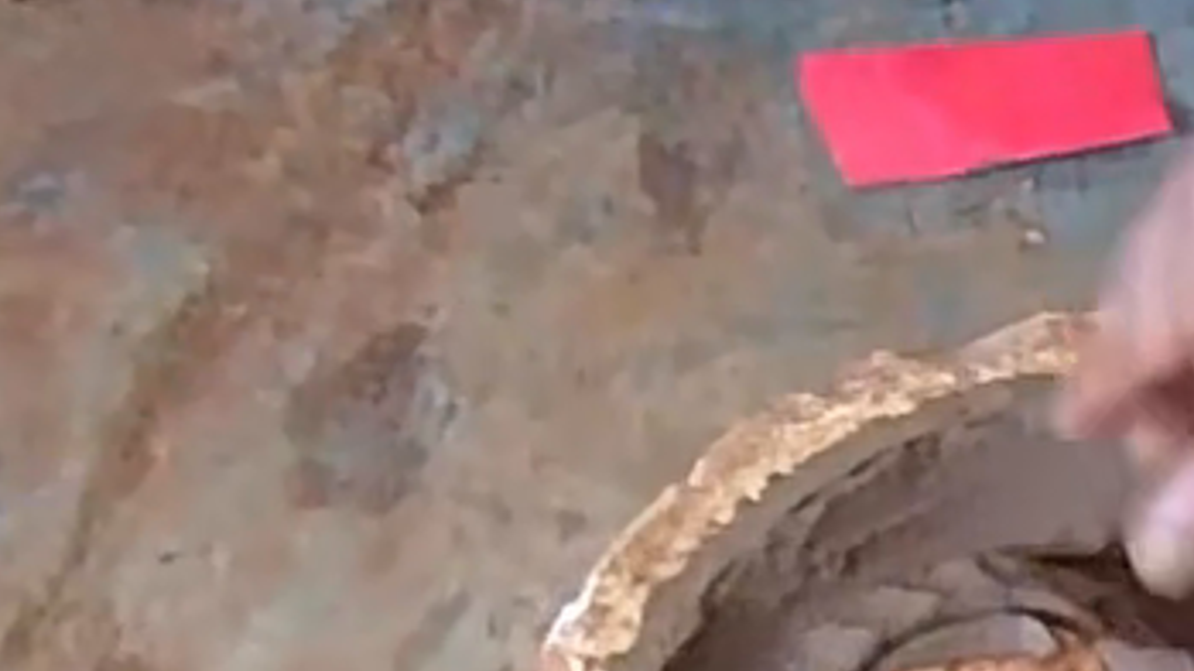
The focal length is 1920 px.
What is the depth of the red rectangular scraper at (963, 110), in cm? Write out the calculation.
Edges: (811, 123), (1164, 91)
Physical span: about 11.1 cm
Span in pixels = sqrt((1164 - 811)^2 + (123 - 91)^2) = 354 px
Distance from the camera = focal length * physical span / span in pixels = 1920 * 11.1 / 354 = 60.2 cm
